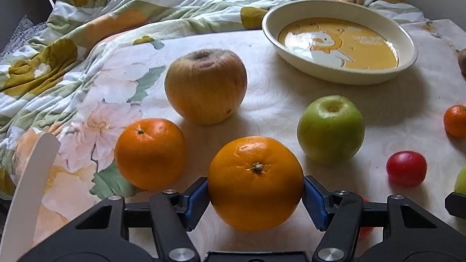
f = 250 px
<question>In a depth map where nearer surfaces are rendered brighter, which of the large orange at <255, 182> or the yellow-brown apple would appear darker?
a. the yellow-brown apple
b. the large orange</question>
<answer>a.</answer>
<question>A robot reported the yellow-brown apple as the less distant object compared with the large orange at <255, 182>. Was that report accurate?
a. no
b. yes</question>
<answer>a.</answer>
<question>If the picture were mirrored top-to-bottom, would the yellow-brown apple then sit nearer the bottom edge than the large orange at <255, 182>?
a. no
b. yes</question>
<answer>b.</answer>
